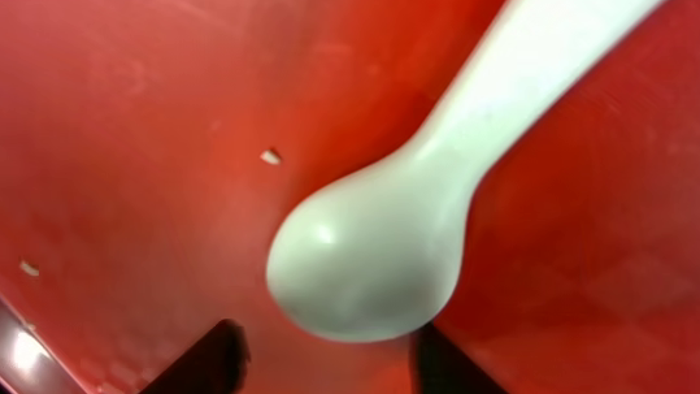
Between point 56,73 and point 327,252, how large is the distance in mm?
67

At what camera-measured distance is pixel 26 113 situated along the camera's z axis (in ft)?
0.297

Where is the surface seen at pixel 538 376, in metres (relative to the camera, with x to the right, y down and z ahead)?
(0.041, 0.039, 0.095)

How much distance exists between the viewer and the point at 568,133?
6.3 centimetres

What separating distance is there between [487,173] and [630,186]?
0.067 ft

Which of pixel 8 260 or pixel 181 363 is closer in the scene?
pixel 181 363

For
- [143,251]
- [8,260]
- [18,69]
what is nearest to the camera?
[18,69]

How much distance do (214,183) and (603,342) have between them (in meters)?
0.084

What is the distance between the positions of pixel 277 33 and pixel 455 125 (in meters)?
0.031

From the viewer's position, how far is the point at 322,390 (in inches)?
4.84

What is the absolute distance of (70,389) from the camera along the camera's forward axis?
175 millimetres

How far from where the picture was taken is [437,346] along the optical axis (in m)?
0.081

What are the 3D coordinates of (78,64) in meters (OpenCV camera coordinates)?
(-0.054, -0.026, 0.079)

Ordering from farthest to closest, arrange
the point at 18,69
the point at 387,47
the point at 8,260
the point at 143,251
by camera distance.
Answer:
1. the point at 8,260
2. the point at 143,251
3. the point at 18,69
4. the point at 387,47

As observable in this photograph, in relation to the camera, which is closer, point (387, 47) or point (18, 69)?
point (387, 47)

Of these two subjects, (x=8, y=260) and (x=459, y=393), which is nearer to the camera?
(x=459, y=393)

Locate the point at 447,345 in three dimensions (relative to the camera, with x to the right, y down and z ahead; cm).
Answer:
(1.8, 2.7, 8.0)

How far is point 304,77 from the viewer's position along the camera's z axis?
6.9 cm

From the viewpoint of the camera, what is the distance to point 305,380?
0.401 ft

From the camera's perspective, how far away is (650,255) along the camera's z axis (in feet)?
0.240

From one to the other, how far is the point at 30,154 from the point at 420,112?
9.5cm

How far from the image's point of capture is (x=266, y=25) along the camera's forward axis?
0.066 meters
